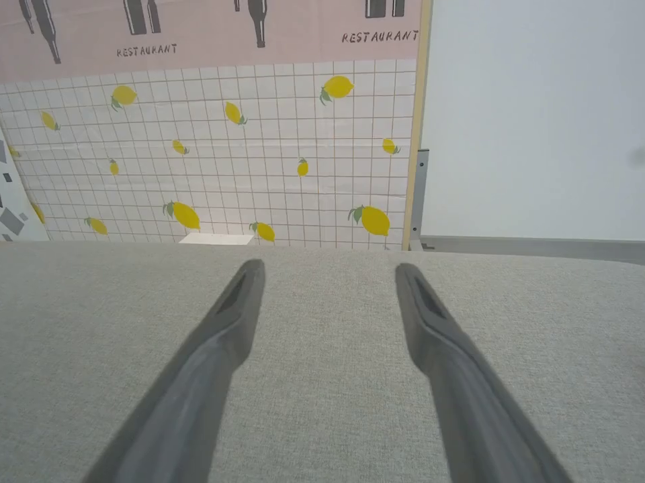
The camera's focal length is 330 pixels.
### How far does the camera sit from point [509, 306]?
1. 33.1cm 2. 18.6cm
1

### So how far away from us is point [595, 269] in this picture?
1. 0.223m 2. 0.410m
2

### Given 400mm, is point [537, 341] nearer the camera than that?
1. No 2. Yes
2

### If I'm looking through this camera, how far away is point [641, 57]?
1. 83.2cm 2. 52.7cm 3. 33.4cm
1

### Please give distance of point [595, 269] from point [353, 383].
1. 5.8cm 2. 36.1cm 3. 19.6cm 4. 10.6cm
2

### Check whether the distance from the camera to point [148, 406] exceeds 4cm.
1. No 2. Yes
2

